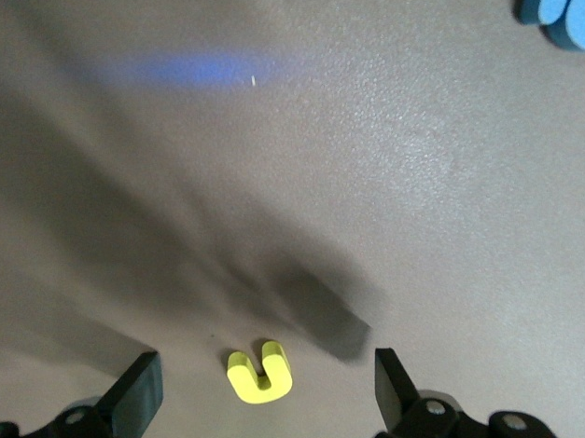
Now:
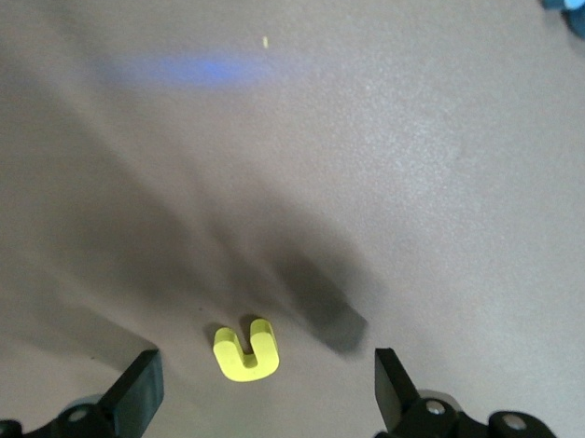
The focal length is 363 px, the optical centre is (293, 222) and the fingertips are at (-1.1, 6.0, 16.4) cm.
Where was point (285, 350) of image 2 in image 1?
[297, 370]
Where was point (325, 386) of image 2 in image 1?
[338, 401]
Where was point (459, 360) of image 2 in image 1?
[472, 367]
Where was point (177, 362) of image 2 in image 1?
[192, 386]
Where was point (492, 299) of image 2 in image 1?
[500, 306]
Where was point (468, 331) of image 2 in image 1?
[479, 338]
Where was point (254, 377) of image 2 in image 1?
[269, 399]
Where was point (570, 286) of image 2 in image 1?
[580, 288]
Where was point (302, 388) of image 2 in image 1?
[317, 405]
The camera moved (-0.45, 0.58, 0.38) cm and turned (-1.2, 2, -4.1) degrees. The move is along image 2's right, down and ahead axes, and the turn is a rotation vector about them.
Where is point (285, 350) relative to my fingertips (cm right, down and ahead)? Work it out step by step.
In image 1: (297, 370)
Lens distortion: small
Corrected for the turn = (297, 370) rotated by (1.2, -2, 4.1) degrees = (274, 361)
Shift in x = 274 - 285 = -11 px
Pixels from centre = 274 - 293 = -19 px
Depth = (focal length * move right - pixels from centre * move ahead) / shift = (363 * (-0.45) - (-19) * 0.38) / (-11) = (-163.35 - (-7.22)) / (-11) = -156.13 / (-11) = 14.2 cm
Right of the camera = (x - centre x) * depth / focal length = (285 - 293) * 14.2 / 363 = -0.3 cm
Down from the camera = (y - centre y) * depth / focal length = (350 - 222) * 14.2 / 363 = 5.0 cm
From the fingertips = (right, down, depth) - fingertips = (-0.3, 5.0, 14.2) - (-1.1, 6.0, 16.4) = (0.8, -1.0, -2.2) cm
Is that point where the fingertips would close? maybe
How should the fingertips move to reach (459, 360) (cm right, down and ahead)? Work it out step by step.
In image 1: (472, 367)
Lens distortion: small
Corrected for the turn = (472, 367) rotated by (1.2, -2, 4.1) degrees = (445, 368)
Shift in x = 445 - 459 = -14 px
Pixels from centre = 445 - 293 = 152 px
Depth = (focal length * move right - pixels from centre * move ahead) / shift = (363 * (-0.45) - 152 * 0.38) / (-14) = (-163.35 - 57.76) / (-14) = -221.11 / (-14) = 15.8 cm
Right of the camera = (x - centre x) * depth / focal length = (459 - 293) * 15.8 / 363 = 7.2 cm
Down from the camera = (y - centre y) * depth / focal length = (360 - 222) * 15.8 / 363 = 6.0 cm
From the fingertips = (right, down, depth) - fingertips = (7.2, 6.0, 15.8) - (-1.1, 6.0, 16.4) = (8.3, 0.0, -0.6) cm
Is that point where the fingertips would close? no
